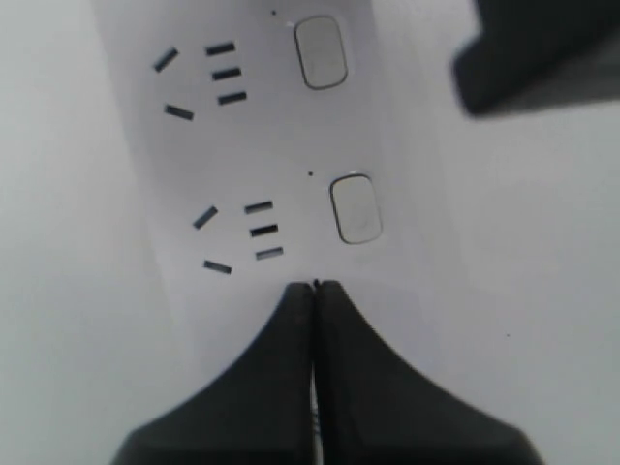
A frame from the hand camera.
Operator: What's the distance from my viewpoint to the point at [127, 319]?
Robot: approximately 14.8 cm
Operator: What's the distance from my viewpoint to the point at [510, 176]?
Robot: approximately 14.6 cm
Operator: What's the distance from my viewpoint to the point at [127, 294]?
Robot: approximately 14.7 cm
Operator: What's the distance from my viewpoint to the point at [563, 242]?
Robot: approximately 14.8 cm
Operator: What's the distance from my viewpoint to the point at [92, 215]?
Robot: approximately 14.5 cm
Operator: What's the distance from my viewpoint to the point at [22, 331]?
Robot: approximately 14.8 cm
